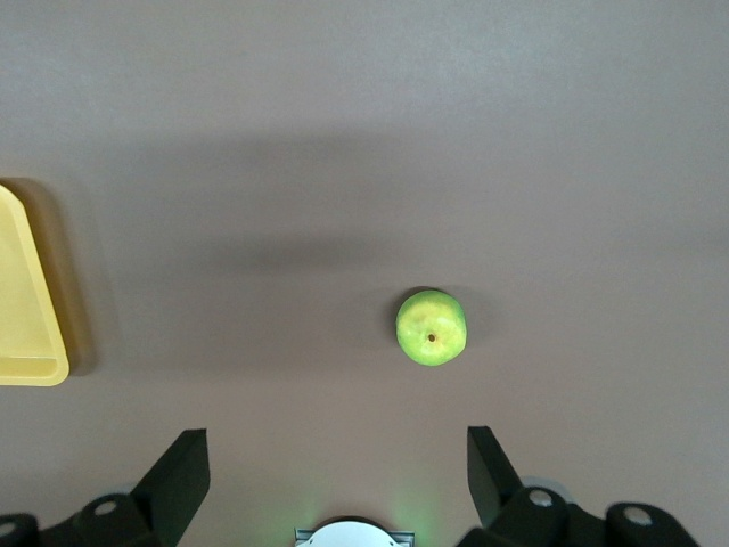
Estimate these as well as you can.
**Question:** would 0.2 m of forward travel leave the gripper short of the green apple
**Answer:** yes

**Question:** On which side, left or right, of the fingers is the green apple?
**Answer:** right

